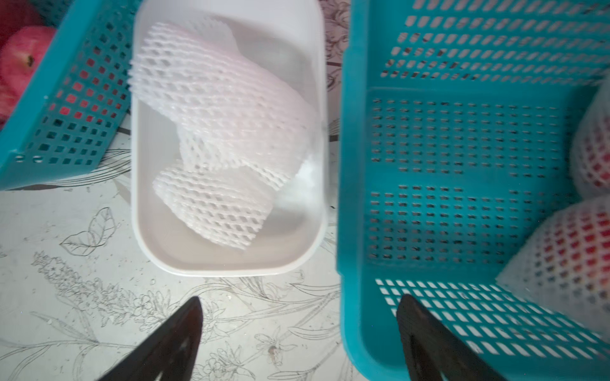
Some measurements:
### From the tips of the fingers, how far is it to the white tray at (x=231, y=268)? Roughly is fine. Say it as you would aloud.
ten centimetres

